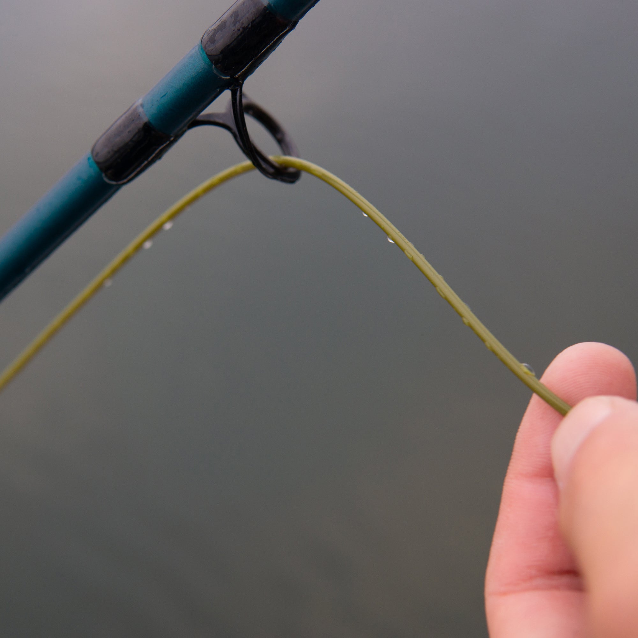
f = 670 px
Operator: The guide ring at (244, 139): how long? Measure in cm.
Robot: 1.3 cm
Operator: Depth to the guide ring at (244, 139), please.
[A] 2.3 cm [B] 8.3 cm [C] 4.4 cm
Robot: [B] 8.3 cm
